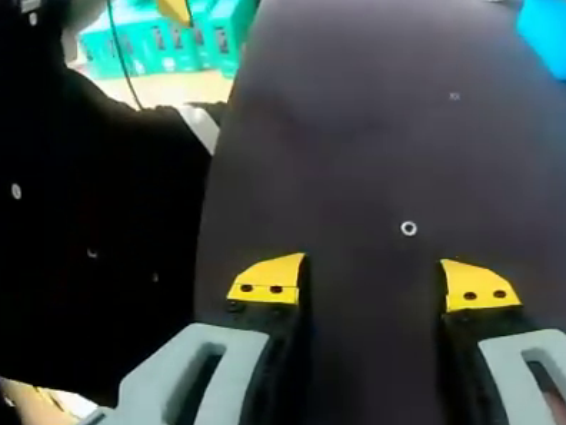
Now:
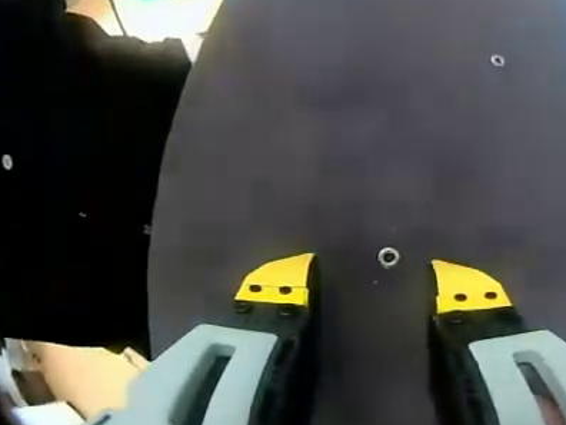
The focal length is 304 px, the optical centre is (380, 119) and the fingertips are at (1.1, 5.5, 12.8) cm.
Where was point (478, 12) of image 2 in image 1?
[434, 65]
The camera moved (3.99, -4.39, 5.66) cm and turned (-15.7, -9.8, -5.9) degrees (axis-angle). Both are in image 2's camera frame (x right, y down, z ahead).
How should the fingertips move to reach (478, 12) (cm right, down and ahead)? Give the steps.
Match in image 1: (434, 65)
Lens distortion: too large to triangulate
Estimated depth ≈ 19.4 cm
Right of the camera ≈ 6.8 cm
Down from the camera ≈ -7.4 cm
From the fingertips = (right, down, depth) - fingertips = (6.8, -7.4, 19.4) - (1.1, 5.5, 12.8) = (5.7, -12.9, 6.6) cm
Between the fingers? no
